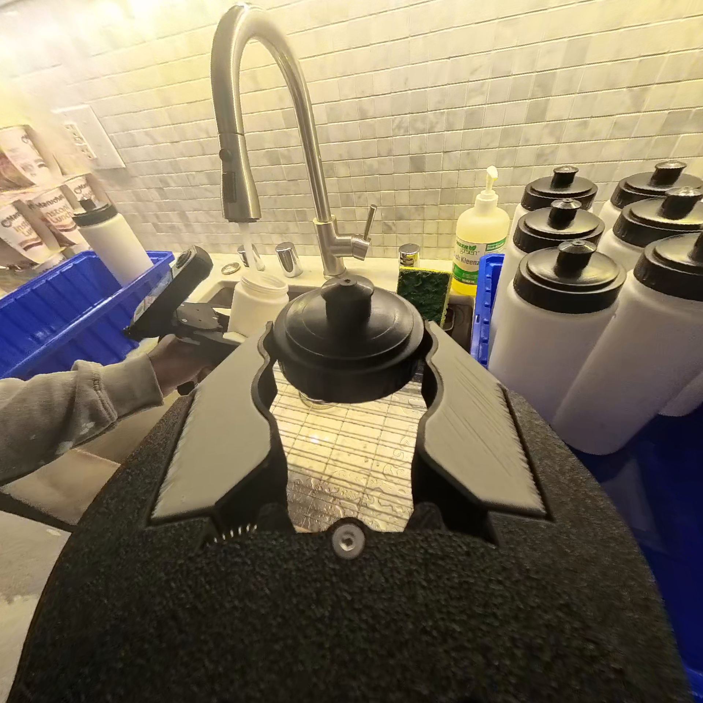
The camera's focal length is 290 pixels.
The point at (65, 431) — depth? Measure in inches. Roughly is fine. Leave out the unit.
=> 12
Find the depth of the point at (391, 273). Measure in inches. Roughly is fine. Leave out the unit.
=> 24
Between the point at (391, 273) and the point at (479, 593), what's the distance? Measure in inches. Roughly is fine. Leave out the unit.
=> 24
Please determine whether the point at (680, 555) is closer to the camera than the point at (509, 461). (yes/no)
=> No
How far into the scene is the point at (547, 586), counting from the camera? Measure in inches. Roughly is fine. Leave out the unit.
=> 2
